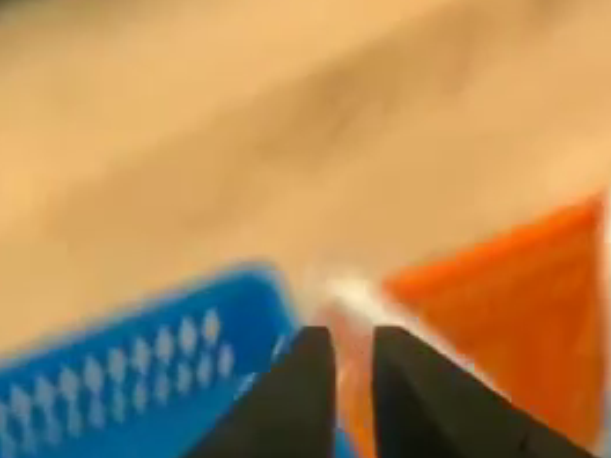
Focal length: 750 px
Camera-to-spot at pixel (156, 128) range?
Around 28.5 centimeters
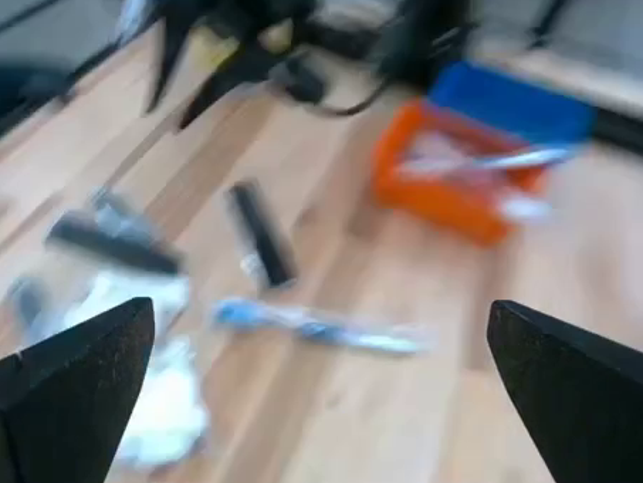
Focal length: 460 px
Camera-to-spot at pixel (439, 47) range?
Around 58.6 centimeters
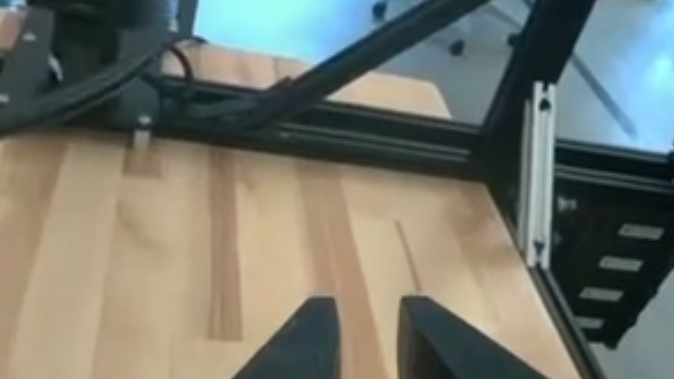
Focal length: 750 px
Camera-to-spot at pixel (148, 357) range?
Around 42.8 centimeters
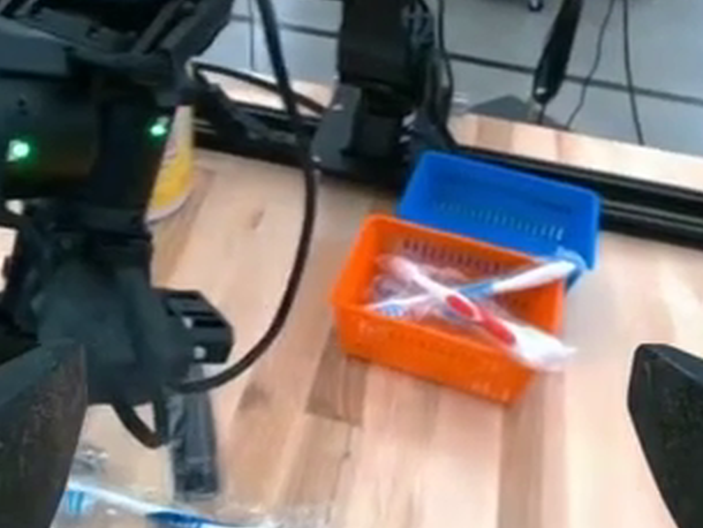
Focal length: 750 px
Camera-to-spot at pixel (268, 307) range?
Around 57.9 centimeters
